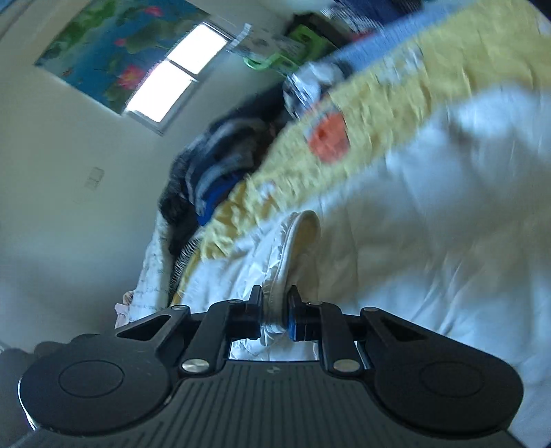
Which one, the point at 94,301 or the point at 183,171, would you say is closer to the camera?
the point at 183,171

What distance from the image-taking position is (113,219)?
5.888 ft

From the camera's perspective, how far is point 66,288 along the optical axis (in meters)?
1.68

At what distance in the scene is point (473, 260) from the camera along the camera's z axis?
151mm

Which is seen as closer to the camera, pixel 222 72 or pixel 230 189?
pixel 230 189

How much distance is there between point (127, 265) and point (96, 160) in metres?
0.91

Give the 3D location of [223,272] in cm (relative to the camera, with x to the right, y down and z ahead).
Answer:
(-9.2, 7.3, 45.6)

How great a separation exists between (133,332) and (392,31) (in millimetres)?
634

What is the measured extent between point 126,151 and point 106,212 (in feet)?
1.69

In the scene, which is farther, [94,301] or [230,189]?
[94,301]

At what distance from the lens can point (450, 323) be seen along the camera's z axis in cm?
15.1

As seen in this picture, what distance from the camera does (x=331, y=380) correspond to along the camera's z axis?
52mm

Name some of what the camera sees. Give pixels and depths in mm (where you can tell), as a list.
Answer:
- window [172,79]
- yellow floral quilt [396,114]: 292 mm

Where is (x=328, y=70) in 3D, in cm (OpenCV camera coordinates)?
(13.6, -40.7, 54.2)

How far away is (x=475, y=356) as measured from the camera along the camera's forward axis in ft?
0.16

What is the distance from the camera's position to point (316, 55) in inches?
67.97

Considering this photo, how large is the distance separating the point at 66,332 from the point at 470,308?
279.8cm

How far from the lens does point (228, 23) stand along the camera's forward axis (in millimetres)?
1849
